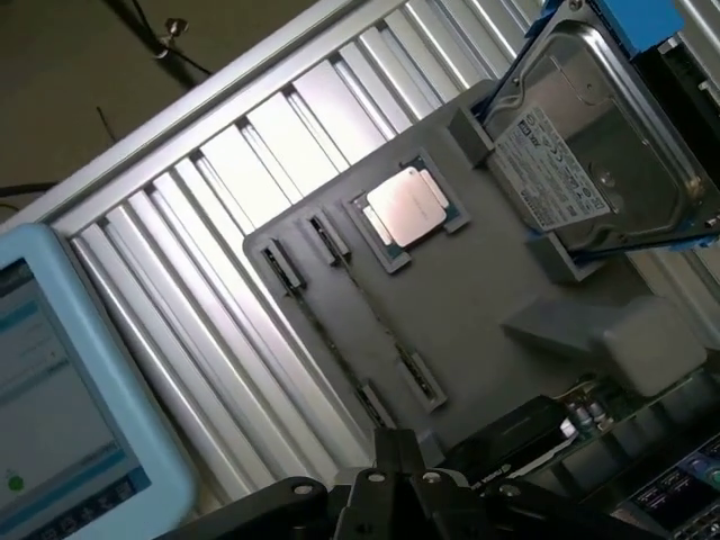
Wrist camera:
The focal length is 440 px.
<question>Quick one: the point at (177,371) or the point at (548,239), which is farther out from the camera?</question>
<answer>point at (177,371)</answer>
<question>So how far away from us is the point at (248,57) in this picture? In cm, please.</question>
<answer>30.9</answer>
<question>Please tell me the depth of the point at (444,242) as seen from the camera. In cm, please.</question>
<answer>29.7</answer>
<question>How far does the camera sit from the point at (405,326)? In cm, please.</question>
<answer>29.6</answer>
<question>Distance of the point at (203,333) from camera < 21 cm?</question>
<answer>No</answer>
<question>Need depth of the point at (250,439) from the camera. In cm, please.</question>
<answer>30.4</answer>
